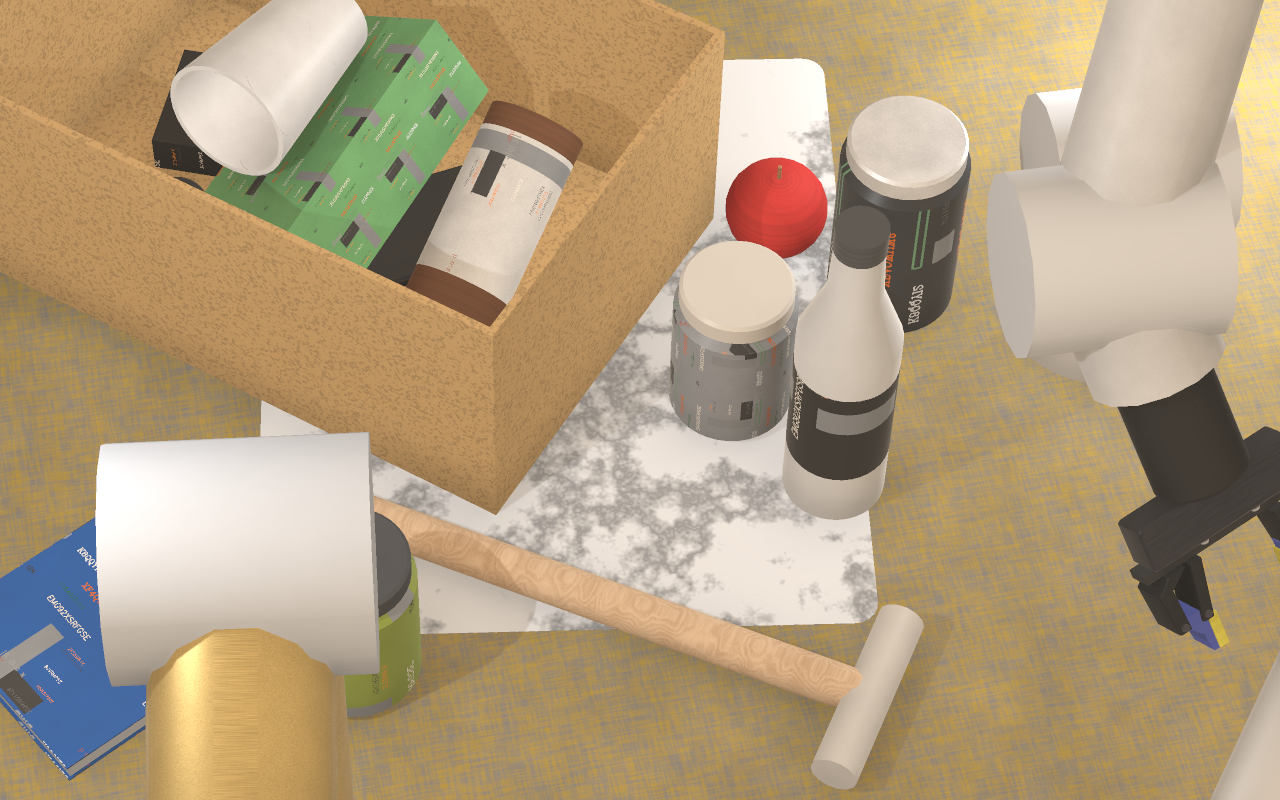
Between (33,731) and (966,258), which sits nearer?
(33,731)

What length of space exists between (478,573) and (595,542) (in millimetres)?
76

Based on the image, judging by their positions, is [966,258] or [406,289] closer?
[406,289]

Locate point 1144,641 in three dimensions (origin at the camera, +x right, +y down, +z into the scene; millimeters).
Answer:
(287, 137, 1957)

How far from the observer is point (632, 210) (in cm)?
198.6

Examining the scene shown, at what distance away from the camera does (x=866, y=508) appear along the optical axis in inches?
78.91

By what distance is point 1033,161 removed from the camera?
200.5 centimetres

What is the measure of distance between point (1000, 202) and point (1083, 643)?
1.028ft

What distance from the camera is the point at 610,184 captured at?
6.336ft

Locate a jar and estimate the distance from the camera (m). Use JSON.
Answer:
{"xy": [733, 341], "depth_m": 1.955}

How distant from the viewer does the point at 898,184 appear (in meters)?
1.973

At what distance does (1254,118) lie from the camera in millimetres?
2196

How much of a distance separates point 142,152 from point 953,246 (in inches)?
20.23

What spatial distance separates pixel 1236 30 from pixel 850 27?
54.9 cm

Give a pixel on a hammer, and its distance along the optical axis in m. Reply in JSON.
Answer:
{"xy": [694, 633], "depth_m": 1.925}

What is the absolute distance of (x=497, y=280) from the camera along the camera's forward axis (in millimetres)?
2015

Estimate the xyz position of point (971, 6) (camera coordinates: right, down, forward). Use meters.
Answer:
(0.216, -0.257, 2.248)

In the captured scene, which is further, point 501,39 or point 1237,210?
point 501,39

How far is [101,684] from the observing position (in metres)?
1.909
